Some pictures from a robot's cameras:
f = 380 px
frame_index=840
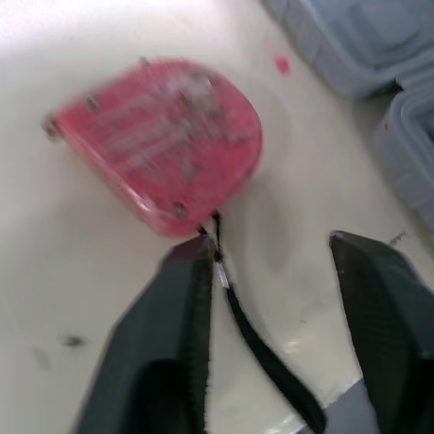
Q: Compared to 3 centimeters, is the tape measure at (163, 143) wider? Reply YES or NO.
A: YES.
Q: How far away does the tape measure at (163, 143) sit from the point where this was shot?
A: It's roughly 11.8 centimeters from the lens.
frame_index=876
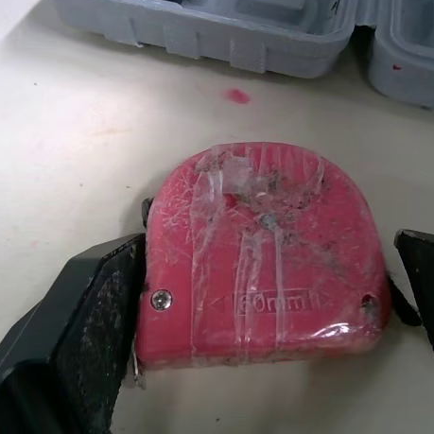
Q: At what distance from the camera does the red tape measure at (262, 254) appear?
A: It's roughly 8.6 centimeters from the lens.
